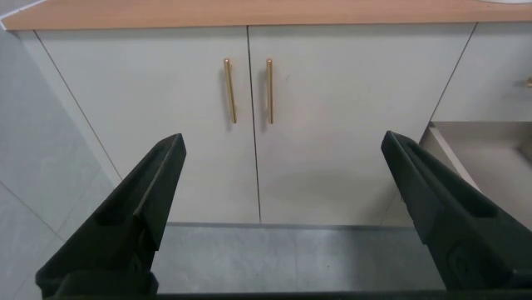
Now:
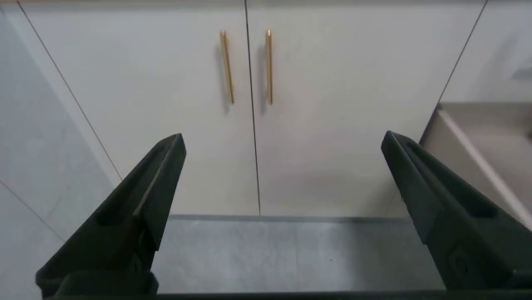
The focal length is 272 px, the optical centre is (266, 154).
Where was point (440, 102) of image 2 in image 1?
[432, 120]
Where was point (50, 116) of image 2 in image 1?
[61, 133]
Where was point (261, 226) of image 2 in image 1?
[261, 232]
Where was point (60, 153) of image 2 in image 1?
[70, 168]
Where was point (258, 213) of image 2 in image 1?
[259, 219]
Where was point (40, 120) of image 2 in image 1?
[52, 138]
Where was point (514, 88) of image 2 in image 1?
[502, 109]
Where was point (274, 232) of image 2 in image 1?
[274, 239]
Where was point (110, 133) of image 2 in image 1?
[117, 148]
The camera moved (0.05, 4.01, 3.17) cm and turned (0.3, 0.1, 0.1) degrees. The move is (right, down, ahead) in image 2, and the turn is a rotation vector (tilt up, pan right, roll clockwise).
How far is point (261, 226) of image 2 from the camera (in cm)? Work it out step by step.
Same point in image 1: (261, 232)
Lens distortion: small
With the camera's turn undone = (261, 232) rotated by (-0.3, -0.1, -0.1) degrees = (261, 234)
Parallax in y = 234 − 226 = 8 px, too small to triangulate
Estimated depth ≈ 100.3 cm
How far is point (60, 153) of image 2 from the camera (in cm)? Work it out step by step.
Same point in image 1: (70, 168)
Lens distortion: small
With the camera's turn undone = (70, 168) rotated by (-0.3, -0.1, -0.1) degrees = (69, 170)
Parallax in y = 170 − 153 = 17 px
Pixels from centre = 170 − 154 = 16 px
Depth = (focal length × move down − pixels from centre × move ahead) / parallax = (272 × 4.01 − 16 × 3.17) / 17 = (1090.72 − 50.72) / 17 = 1040 / 17 = 61.2 cm
